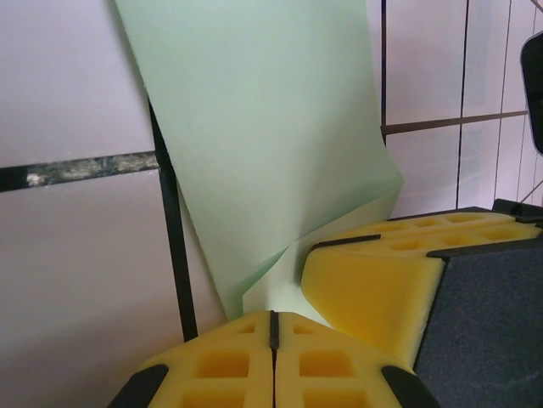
Question: Give me the range from the camera to pixel (x=458, y=252). Use m. Leave out the unit.
Answer: 0.079

Question: the depth at the paper at (x=271, y=128)? Use m. Leave out the unit.
Answer: 0.097

Question: What is the distance between the camera and pixel (x=103, y=316)? Use m. Leave out the unit.
Answer: 0.069

Question: Estimate the distance from the camera to pixel (x=221, y=369). Use m. Leave out the unit.
Answer: 0.073

